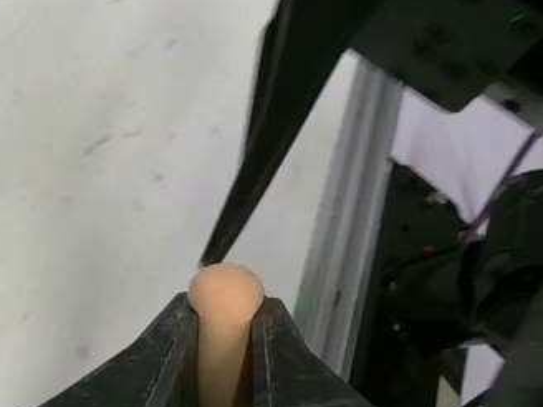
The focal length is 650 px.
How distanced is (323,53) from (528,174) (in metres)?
0.255

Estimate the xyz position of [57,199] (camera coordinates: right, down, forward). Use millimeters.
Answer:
(-100, -2, 301)

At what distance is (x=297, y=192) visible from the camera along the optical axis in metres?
0.402

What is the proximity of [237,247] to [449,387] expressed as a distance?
0.183m

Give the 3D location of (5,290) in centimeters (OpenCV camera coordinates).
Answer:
(-11.4, 3.7, 27.3)

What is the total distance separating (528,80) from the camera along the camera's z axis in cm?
17.6

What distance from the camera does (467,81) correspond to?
0.175m

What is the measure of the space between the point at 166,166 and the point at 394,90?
21.9 cm

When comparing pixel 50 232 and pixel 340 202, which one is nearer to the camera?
pixel 50 232

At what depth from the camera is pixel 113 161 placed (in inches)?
12.84

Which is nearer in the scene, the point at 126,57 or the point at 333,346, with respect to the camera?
the point at 126,57

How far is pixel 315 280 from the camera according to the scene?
392mm

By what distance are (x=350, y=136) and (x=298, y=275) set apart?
0.388 ft

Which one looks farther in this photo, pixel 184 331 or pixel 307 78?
pixel 307 78

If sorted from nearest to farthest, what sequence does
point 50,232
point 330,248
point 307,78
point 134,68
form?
point 307,78, point 50,232, point 134,68, point 330,248

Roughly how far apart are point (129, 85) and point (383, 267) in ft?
0.636

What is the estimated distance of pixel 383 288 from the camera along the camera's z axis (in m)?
0.410

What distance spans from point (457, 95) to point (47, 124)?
0.203 metres

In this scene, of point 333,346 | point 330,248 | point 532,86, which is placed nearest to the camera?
point 532,86

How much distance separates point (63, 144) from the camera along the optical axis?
0.311m

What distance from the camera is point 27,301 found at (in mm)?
277

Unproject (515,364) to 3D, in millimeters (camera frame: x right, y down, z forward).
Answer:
(63, 42, 168)

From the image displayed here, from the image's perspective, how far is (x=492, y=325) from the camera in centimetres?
33.5
